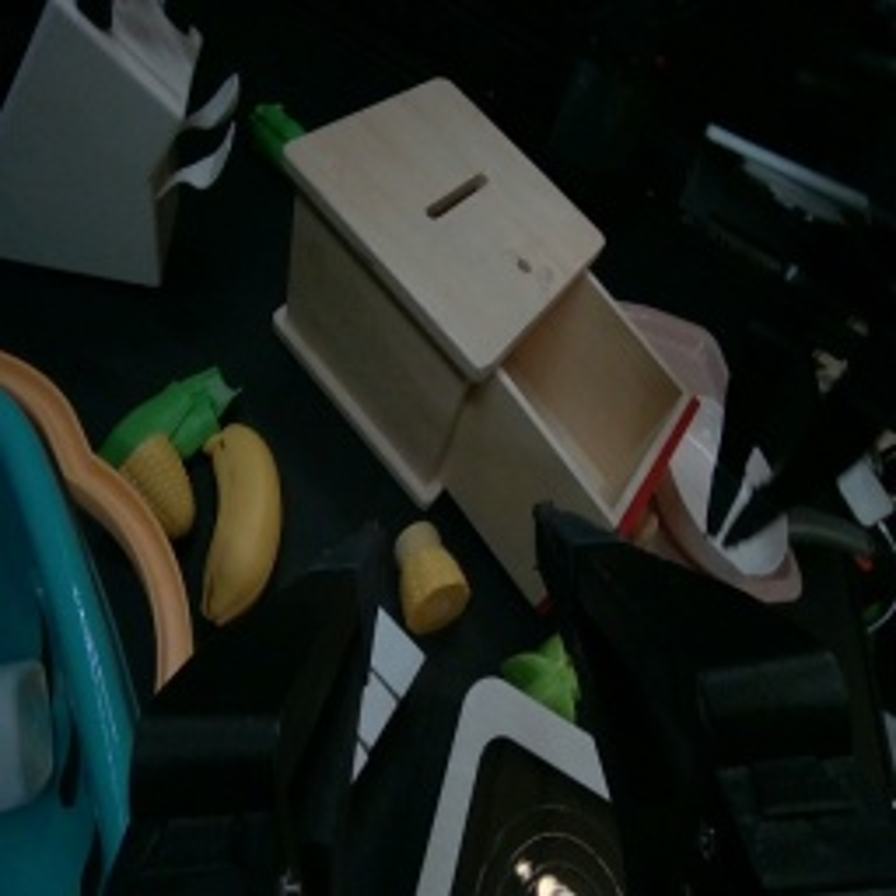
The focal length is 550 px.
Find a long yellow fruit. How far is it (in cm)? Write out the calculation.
Location: (243, 547)
Endpoints: (215, 523), (281, 523)
Size in pixels = 281 - 215 = 66 px
True size ≈ 3.3 cm
Distance from the camera = focal length × true size / size in pixels = 550 × 3.3 / 66 = 27.5 cm
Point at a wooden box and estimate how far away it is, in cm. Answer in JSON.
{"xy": [442, 292], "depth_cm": 27.9}
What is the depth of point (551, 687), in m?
0.28
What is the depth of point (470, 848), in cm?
25.0
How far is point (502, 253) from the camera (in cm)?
30.6
